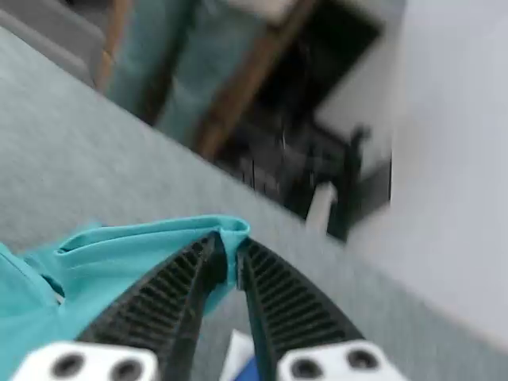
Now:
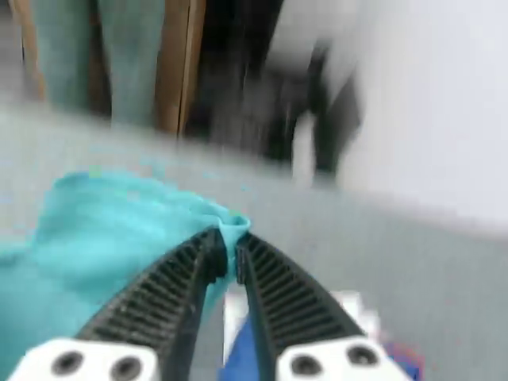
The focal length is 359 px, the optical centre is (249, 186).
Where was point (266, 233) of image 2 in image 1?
hidden
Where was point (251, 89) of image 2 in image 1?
[283, 145]
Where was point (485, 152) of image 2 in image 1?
[495, 289]
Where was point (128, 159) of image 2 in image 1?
[180, 181]
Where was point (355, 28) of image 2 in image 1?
[399, 128]
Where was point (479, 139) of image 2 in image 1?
[493, 274]
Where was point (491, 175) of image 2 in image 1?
[496, 313]
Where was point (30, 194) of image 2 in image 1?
[84, 182]
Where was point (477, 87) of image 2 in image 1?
[504, 226]
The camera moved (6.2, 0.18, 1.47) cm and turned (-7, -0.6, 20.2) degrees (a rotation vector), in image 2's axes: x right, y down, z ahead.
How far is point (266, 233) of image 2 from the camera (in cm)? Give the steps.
Same point in image 1: hidden, so can't triangulate
Depth ≈ 44.8 cm
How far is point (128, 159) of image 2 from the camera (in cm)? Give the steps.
Same point in image 1: (180, 181)
Lens distortion: small
Corrected for the turn = (180, 181) rotated by (7, 0.6, -20.2) degrees = (178, 161)
Parallax in x = 178 - 128 = 50 px
Pixels from centre = 178 - 249 = -71 px
Depth = (focal length * move right - pixels from centre * move ahead) / parallax = (359 * 6.2 - (-71) * 1.47) / 50 = (2225.8 - (-104.37)) / 50 = 2330.17 / 50 = 46.6 cm
